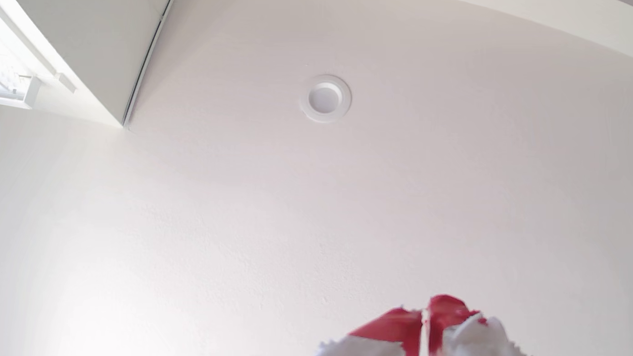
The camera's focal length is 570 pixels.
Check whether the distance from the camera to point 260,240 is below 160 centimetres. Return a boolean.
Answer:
false
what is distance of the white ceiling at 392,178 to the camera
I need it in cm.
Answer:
201.4
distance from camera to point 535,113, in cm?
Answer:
203.2
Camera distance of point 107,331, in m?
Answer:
1.985
